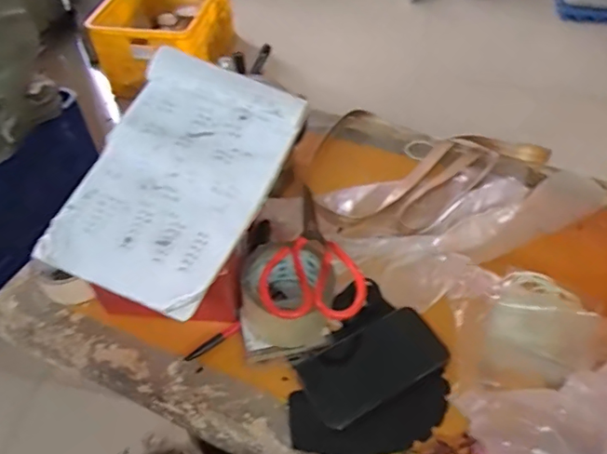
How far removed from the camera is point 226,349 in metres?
0.565

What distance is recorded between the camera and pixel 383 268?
0.618 m

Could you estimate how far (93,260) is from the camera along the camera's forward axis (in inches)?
20.56

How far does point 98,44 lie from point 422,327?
2023mm

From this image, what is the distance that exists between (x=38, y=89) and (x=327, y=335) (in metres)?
1.218

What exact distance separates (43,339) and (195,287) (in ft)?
0.787

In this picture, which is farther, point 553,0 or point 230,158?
point 553,0

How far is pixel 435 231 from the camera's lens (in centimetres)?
64.0

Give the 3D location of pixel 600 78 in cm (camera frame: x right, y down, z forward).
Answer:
(131.0, -65.4, 228.3)

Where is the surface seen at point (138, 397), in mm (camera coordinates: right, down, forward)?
(-179, 185, 561)

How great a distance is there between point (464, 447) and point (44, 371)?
3.906 feet

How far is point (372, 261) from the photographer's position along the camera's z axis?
24.37 inches

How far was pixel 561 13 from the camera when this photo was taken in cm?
242.2

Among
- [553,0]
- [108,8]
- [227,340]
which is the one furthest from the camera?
[553,0]

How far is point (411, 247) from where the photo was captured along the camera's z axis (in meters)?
0.626

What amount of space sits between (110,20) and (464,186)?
78.37 inches

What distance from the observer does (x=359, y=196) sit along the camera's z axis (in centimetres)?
70.1

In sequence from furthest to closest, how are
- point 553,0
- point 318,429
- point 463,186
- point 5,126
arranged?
point 553,0
point 5,126
point 463,186
point 318,429

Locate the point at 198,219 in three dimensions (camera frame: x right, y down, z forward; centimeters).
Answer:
(-10.9, -0.8, 54.1)

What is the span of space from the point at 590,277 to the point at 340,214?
306mm

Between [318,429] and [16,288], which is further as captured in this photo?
[16,288]

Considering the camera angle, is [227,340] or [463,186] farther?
[463,186]

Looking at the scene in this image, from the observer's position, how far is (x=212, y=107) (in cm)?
58.8
